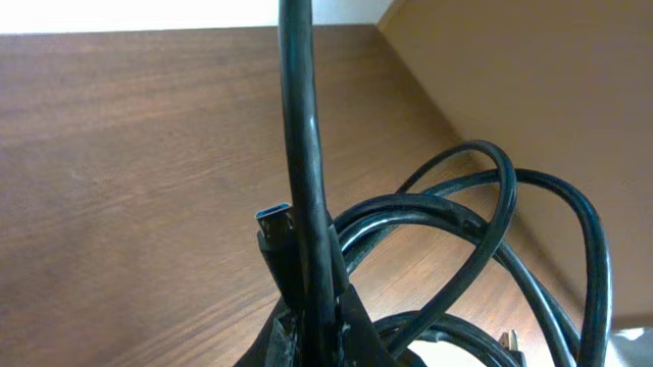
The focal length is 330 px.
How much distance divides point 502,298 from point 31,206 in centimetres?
67.2

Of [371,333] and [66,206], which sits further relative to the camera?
[66,206]

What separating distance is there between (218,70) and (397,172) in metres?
0.34

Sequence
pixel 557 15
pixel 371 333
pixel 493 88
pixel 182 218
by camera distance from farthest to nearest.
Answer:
pixel 493 88, pixel 557 15, pixel 182 218, pixel 371 333

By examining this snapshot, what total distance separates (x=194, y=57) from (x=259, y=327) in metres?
0.39

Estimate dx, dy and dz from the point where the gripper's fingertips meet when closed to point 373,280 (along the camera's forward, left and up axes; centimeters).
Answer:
(36.8, -6.6, -10.1)

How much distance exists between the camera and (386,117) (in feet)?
2.17

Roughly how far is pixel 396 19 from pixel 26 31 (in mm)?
701

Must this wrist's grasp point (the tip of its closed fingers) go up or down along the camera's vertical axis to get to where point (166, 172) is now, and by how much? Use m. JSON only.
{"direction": "up", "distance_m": 0.047}

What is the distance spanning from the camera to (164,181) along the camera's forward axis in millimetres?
385

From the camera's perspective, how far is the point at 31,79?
36.5 cm

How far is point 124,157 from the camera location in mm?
375

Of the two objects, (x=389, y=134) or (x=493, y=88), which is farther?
(x=493, y=88)

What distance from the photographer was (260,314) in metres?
0.37

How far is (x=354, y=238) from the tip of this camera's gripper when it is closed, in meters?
0.03

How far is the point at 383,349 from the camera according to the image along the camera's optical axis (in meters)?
0.06

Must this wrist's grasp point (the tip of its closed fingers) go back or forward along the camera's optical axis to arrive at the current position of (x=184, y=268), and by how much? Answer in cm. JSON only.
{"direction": "forward", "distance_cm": 25.6}

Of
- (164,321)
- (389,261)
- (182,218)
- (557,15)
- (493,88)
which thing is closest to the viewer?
(164,321)

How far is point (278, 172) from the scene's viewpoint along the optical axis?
18.49 inches

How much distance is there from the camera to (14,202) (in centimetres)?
30.8

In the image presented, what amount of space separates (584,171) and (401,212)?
2.251 ft

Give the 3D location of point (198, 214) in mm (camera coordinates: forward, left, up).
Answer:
(386, 150, -36)

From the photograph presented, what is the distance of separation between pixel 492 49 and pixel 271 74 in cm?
45.4

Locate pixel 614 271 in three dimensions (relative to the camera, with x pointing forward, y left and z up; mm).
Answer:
(637, -558, -170)

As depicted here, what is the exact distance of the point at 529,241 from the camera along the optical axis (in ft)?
2.31

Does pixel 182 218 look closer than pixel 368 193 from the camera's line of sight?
Yes

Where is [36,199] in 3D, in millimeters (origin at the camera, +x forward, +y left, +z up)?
(317, 281, -15)
